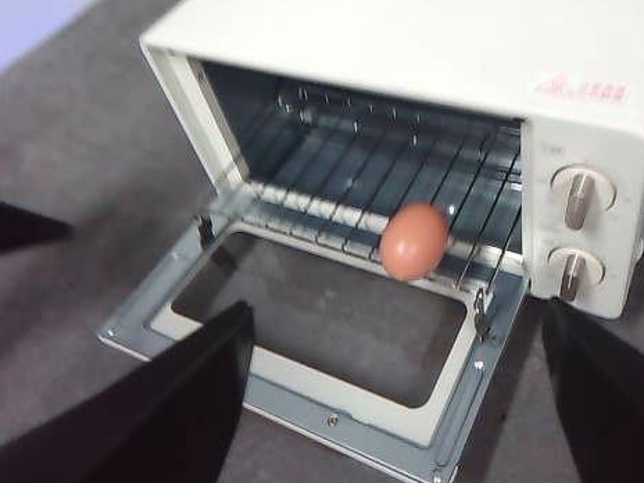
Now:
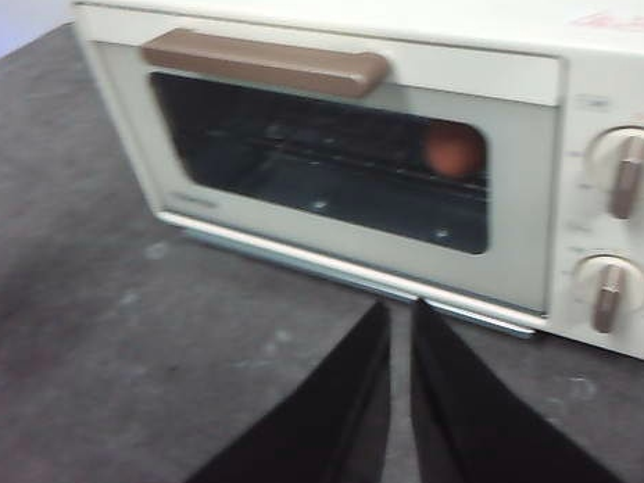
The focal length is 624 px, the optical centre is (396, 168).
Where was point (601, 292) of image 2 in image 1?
[565, 275]
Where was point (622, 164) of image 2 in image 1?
[573, 195]
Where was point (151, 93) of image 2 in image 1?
[210, 115]
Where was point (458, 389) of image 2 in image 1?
on the gripper
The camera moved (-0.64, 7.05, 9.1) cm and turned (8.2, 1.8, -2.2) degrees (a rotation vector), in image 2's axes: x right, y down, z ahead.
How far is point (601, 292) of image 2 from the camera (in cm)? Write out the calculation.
Match in image 1: (565, 275)
Lens distortion: small
Without the rotation = (565, 275) rotated by (-8.2, -1.8, 2.2) degrees = (544, 375)
Shift in y = 375 - 292 = 83 px
Pixels from centre = 375 - 168 = 207 px
Depth = (focal length * move down - pixels from centre * move ahead) / shift = (624 * 7.05 - 207 * 9.1) / 83 = (4399.2 - 1883.7) / 83 = 2515.5 / 83 = 30.3 cm
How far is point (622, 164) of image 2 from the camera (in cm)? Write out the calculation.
Match in image 1: (573, 195)
Lens distortion: small
Without the rotation = (573, 195) rotated by (-8.2, -1.8, 2.2) degrees = (552, 292)
Shift in y = 292 - 164 = 128 px
Pixels from centre = 292 - 168 = 124 px
Depth = (focal length * move down - pixels from centre * move ahead) / shift = (624 * 7.05 - 124 * 9.1) / 128 = (4399.2 - 1128.4) / 128 = 3270.8 / 128 = 25.6 cm
